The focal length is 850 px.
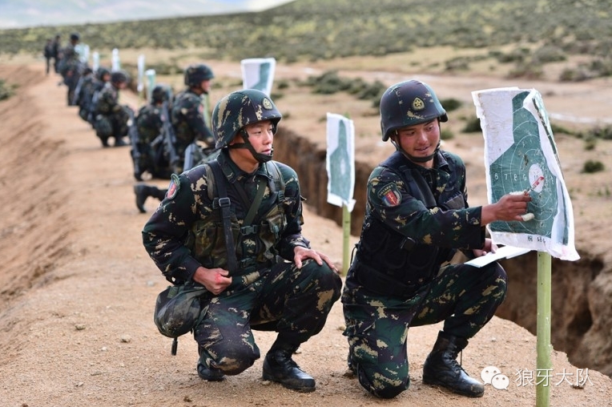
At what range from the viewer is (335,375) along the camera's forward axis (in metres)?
5.28

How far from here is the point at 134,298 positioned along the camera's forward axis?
23.6ft

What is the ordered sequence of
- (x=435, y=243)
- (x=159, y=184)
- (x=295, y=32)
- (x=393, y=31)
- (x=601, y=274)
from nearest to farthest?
(x=435, y=243) < (x=601, y=274) < (x=159, y=184) < (x=393, y=31) < (x=295, y=32)

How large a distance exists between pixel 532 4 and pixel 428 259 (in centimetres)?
5979

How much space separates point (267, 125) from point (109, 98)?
1397 centimetres

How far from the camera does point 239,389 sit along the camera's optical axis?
484 cm

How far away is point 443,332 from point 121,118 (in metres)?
14.5

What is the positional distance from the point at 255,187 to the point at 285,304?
0.70m

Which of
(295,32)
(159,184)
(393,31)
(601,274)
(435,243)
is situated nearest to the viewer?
(435,243)

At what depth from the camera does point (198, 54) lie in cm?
5602

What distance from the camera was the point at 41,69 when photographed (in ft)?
150

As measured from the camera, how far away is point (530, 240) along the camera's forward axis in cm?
429

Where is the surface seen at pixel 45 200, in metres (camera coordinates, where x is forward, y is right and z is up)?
(14.05, -4.32, 0.05)

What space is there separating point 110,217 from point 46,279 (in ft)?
8.76

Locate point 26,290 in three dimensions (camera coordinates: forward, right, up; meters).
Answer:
(8.62, -2.85, -0.88)

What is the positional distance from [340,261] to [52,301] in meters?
2.93

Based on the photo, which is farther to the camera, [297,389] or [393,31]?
[393,31]

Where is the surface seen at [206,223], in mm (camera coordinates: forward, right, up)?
(4781, -562, -111)

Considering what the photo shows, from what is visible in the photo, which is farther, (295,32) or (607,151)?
(295,32)

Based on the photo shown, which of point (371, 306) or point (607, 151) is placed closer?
point (371, 306)

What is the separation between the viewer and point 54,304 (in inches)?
275

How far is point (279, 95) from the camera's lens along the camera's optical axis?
1000 inches

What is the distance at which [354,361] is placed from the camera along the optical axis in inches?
194
